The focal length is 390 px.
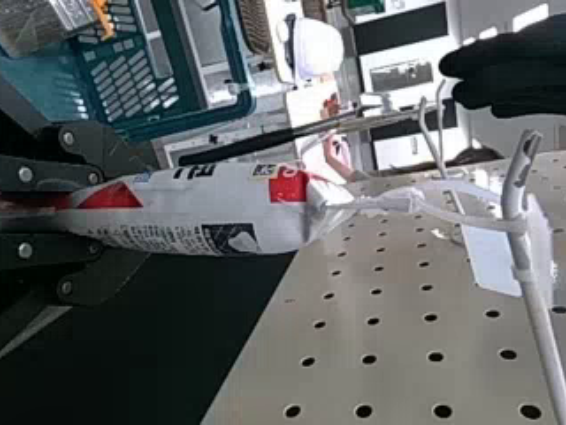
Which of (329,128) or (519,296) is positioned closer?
(519,296)

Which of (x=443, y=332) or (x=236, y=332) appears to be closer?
(x=443, y=332)

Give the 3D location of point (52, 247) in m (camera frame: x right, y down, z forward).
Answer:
(-0.063, 0.009, 0.110)

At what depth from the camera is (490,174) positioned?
37.9cm

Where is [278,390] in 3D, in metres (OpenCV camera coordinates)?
(-0.002, 0.079, 0.172)

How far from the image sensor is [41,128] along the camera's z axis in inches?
4.62

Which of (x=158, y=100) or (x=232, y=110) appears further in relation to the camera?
(x=158, y=100)

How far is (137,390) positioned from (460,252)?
203 millimetres

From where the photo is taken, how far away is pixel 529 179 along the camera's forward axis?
1.105 ft

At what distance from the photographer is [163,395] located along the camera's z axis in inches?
7.32

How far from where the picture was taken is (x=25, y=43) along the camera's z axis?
39.3 centimetres

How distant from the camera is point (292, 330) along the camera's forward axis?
21.1 centimetres

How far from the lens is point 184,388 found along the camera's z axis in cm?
18.6

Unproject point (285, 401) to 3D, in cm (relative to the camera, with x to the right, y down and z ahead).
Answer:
(0.1, 8.1, 16.5)

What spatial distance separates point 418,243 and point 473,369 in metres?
0.126

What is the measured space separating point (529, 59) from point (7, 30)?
43.8 cm

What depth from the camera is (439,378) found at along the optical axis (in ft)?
0.502

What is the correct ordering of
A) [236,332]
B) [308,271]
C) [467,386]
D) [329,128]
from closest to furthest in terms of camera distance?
[467,386] → [236,332] → [308,271] → [329,128]

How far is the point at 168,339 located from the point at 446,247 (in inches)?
7.35

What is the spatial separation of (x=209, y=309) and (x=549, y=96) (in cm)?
23.8

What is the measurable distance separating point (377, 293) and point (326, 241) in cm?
9.4

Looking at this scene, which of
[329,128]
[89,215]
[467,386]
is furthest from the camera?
[329,128]

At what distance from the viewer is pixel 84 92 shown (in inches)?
18.91
